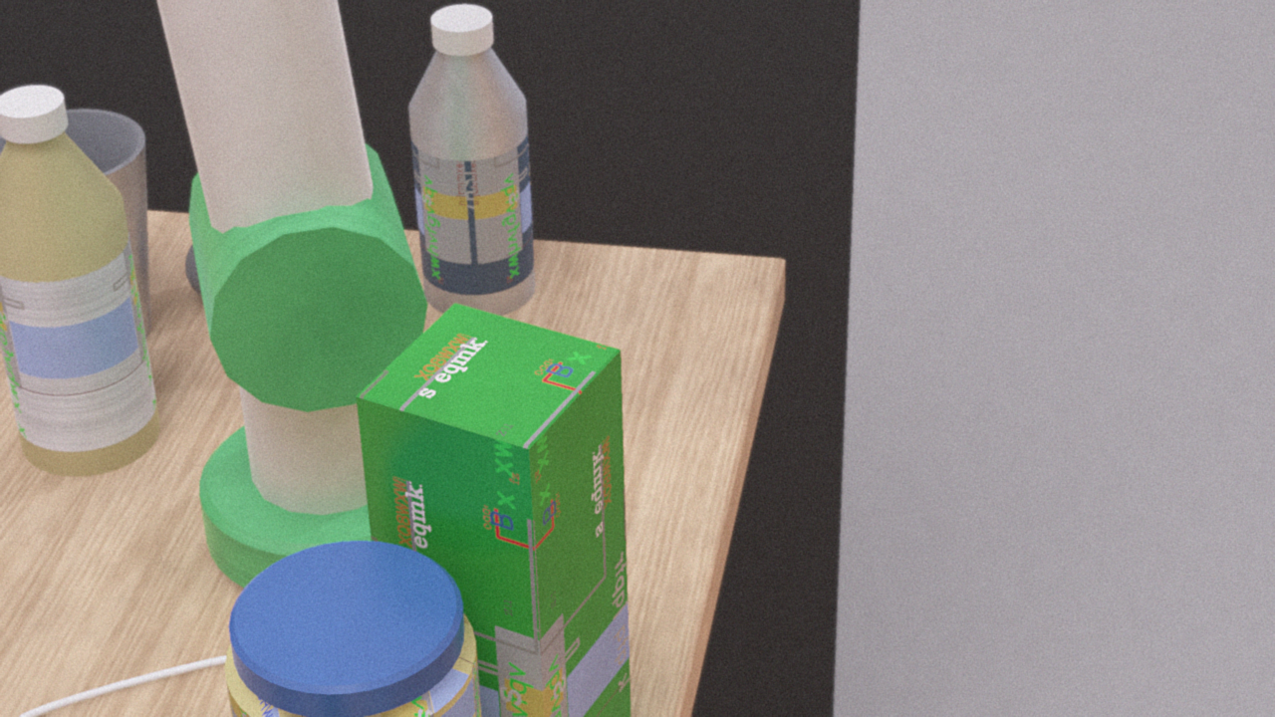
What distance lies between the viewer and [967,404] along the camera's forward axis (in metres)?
2.658

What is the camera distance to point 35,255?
1057mm

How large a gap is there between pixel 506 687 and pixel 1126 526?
1.702 m

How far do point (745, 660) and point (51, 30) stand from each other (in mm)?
710

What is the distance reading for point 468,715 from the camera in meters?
0.816

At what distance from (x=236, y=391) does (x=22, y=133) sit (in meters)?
0.195

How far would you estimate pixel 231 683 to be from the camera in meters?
0.806

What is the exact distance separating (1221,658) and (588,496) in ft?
5.193

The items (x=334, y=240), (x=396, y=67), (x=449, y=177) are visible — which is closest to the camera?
(x=334, y=240)

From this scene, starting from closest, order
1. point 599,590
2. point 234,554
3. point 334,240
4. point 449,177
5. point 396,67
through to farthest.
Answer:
point 599,590
point 334,240
point 234,554
point 449,177
point 396,67

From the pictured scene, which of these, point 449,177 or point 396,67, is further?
point 396,67

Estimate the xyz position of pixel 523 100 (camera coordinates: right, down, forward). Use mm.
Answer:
(-58, -131, 1193)

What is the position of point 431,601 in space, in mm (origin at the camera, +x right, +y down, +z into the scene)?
(-71, 84, 811)

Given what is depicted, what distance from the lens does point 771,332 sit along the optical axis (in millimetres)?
1237

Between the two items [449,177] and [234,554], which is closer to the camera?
[234,554]

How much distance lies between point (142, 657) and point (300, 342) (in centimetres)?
16.2

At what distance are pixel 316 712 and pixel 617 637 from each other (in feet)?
0.533

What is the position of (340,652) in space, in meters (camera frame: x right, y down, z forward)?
(-0.099, 0.098, 0.790)

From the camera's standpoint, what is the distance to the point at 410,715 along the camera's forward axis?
0.790 meters

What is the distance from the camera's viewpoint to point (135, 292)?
110.8 cm

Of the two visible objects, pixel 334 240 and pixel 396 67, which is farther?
pixel 396 67

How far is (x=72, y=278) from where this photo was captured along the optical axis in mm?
1067

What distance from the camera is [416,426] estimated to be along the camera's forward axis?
0.817 metres
